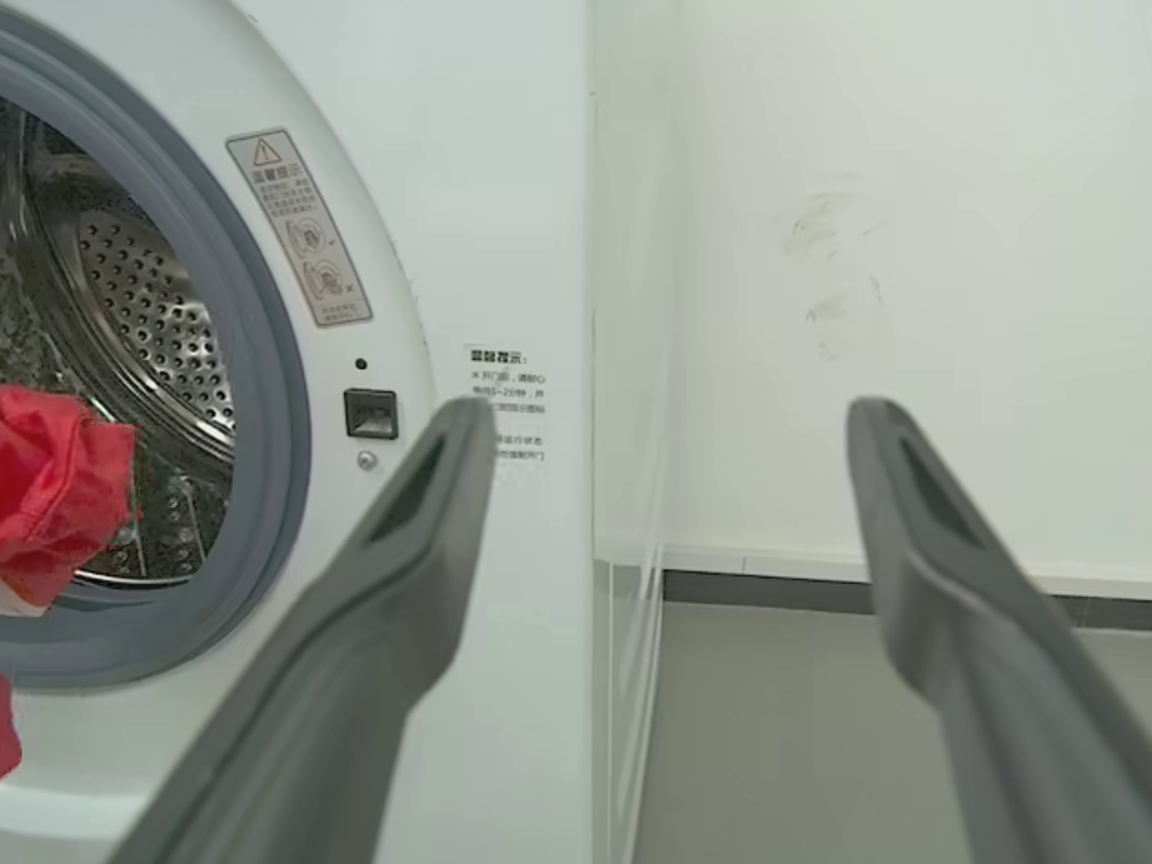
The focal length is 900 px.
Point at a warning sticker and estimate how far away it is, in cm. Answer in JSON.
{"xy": [270, 159], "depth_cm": 35.6}
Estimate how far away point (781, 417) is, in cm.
101.9
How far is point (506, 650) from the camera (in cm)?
40.3
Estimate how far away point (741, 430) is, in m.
1.03
